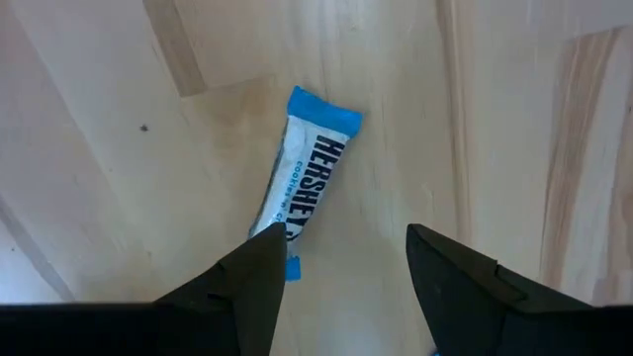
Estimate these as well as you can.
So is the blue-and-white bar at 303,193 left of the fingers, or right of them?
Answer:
Left.
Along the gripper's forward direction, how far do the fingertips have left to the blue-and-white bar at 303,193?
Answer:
0.035 m.
